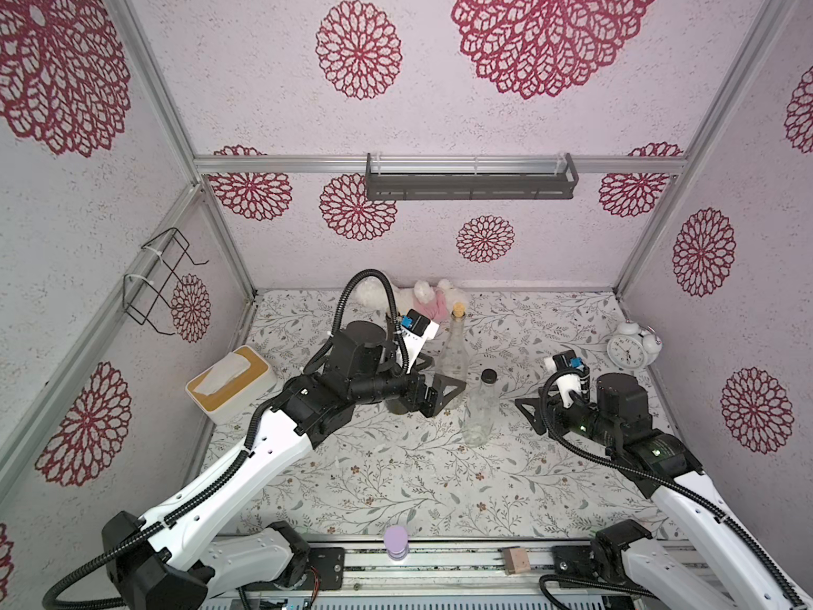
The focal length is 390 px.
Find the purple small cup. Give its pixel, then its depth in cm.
(396, 537), 70.6 cm
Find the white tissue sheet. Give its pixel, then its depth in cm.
(228, 367), 98.9 cm
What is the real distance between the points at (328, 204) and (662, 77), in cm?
80.9
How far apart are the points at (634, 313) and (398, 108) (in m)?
0.93
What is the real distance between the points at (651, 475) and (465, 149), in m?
0.78
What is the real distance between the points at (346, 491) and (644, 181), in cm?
104.9
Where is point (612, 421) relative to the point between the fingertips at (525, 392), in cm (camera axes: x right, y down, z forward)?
7.8, 1.2, -18.3
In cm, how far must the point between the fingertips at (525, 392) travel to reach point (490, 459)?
22.7
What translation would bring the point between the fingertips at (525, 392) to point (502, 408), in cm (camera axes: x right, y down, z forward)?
0.2, 7.6, 21.9
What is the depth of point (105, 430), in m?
0.71
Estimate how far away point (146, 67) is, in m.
0.77
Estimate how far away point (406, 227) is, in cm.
110.8
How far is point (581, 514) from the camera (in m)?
0.82
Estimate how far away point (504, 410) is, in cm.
97.3
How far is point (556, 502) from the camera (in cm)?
83.6
